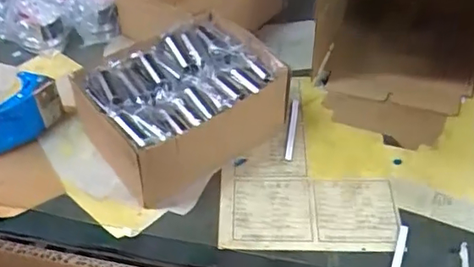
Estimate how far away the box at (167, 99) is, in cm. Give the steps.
Edge pixels: (100, 154), (262, 43)
True size: about 21.9 cm
Size in the image = sqrt((262 - 100)^2 + (154 - 43)^2) = 196 px
Focal length: about 540 px
Distance from the camera = focal length * true size / size in the image = 540 * 21.9 / 196 = 60.3 cm
